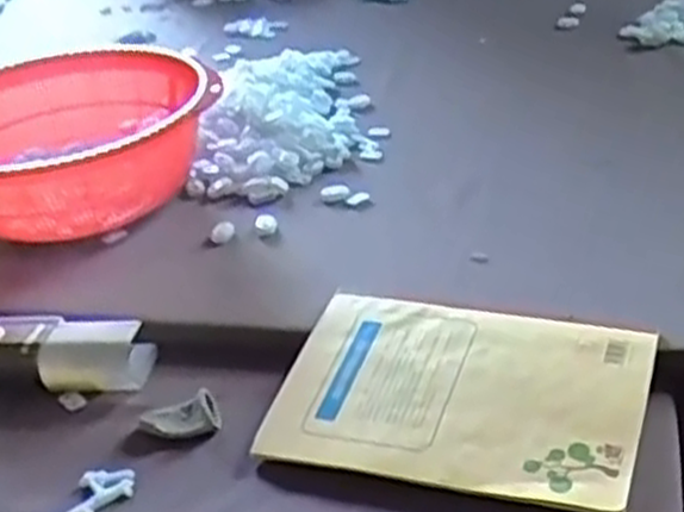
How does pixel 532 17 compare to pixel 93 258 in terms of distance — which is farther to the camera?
pixel 532 17

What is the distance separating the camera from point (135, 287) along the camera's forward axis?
73.4 centimetres

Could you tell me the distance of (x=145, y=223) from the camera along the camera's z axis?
0.77m

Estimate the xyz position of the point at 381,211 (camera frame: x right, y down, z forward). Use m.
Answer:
(0.033, -0.036, 0.773)

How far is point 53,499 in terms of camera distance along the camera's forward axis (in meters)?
0.54

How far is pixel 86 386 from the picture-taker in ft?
2.02

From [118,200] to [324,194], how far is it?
16.8cm

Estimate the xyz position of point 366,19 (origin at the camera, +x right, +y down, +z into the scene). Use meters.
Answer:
(0.034, -0.310, 1.273)

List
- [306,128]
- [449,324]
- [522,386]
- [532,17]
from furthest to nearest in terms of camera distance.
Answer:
1. [532,17]
2. [306,128]
3. [449,324]
4. [522,386]

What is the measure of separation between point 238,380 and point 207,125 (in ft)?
1.06

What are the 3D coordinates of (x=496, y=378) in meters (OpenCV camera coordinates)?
(0.089, 0.071, 0.542)

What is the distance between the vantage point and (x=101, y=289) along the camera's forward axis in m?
0.74

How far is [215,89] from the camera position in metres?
0.77

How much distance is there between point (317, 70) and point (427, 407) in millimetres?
573

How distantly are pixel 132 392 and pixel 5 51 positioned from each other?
80.8cm

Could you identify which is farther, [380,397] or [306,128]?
[306,128]

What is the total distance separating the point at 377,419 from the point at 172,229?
288 millimetres

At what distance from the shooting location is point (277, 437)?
1.767 ft

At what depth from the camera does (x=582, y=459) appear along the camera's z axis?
1.603 ft

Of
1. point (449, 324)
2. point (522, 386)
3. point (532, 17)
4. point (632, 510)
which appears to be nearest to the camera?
point (632, 510)

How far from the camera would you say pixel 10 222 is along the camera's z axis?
0.77 meters

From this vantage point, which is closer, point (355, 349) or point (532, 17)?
point (355, 349)
